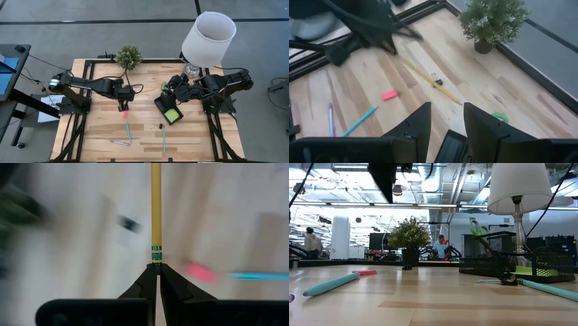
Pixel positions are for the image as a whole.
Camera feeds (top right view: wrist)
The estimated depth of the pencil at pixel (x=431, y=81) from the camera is 506 millimetres.
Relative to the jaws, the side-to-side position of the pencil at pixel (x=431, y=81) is 20 millimetres to the left.
